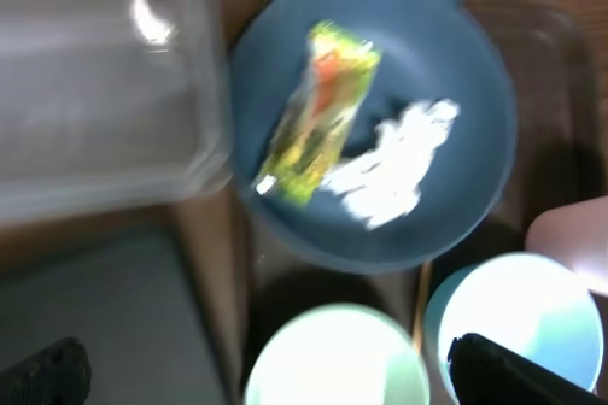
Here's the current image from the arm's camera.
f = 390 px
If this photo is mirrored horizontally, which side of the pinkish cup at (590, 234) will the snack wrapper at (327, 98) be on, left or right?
right
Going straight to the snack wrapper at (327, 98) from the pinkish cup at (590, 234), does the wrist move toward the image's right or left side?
left
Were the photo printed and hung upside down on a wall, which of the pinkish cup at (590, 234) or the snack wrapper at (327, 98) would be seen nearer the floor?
the snack wrapper
